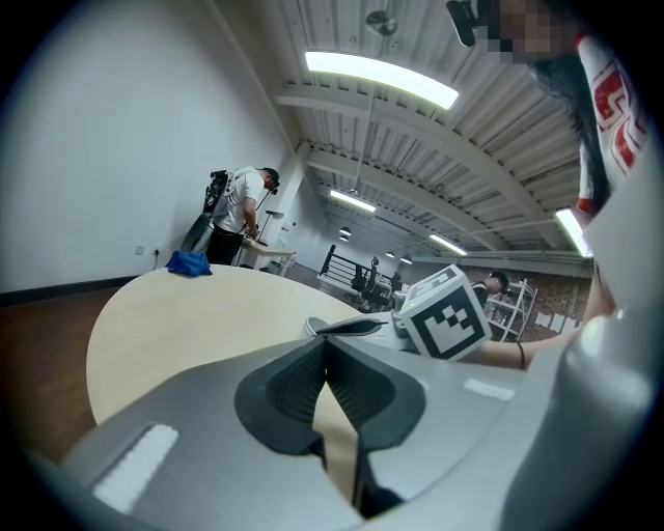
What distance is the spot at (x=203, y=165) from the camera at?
117.5 centimetres.
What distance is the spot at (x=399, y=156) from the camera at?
205.1 centimetres.
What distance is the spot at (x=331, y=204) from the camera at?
447.5 centimetres.
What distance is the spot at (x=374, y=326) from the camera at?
17.9 centimetres.
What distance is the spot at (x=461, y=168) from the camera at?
160.5 centimetres.
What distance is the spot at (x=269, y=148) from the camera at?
195.8 centimetres.
